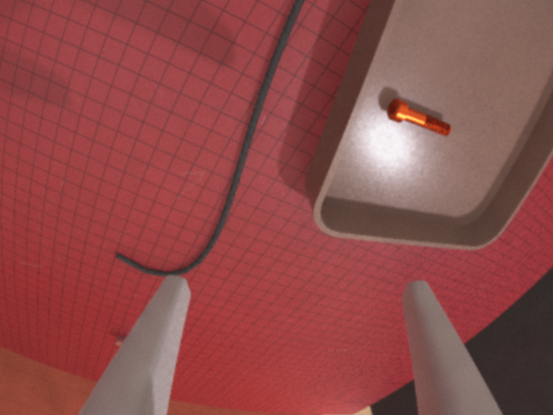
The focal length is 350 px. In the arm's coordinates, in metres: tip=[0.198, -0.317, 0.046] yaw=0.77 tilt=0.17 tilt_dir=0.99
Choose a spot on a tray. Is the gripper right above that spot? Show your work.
Tray: pixel (460, 67)
Where the gripper would land: (271, 161)
Error right in the picture ≈ 0.108 m
Error up in the picture ≈ 0.057 m
Picture right, in the arm's axes = (cos(yaw), sin(yaw)) = (cos(0.77), sin(0.77)) = (0.718, 0.696)
Picture up, in the arm's axes = (-sin(yaw), cos(yaw)) = (-0.696, 0.718)
Move = error right × picture right + error up × picture up = 0.108 × (0.718, 0.696) + 0.057 × (-0.696, 0.718) = (0.038, 0.116) m
Target = tip + move = (0.198, -0.317) + (0.038, 0.116) = (0.236, -0.201) m
Length of the move = √(0.038² + 0.116²) = 0.122 m
Lined up (within 0.02 m)? 0.122 ≥ 0.02, so no
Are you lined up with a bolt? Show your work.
Bolt: pixel (402, 112)
Where the gripper would land: (271, 161)
Error right in the picture ≈ 0.067 m
Error up in the picture ≈ 0.034 m
Picture right, in the arm's axes = (cos(yaw), sin(yaw)) = (cos(0.77), sin(0.77)) = (0.718, 0.696)
Picture up, in the arm's axes = (-sin(yaw), cos(yaw)) = (-0.696, 0.718)
Move = error right × picture right + error up × picture up = 0.067 × (0.718, 0.696) + 0.034 × (-0.696, 0.718) = (0.024, 0.071) m
Target = tip + move = (0.198, -0.317) + (0.024, 0.071) = (0.222, -0.246) m
Length of the move = √(0.024² + 0.071²) = 0.075 m
Lined up (within 0.02 m)? 0.075 ≥ 0.02, so no
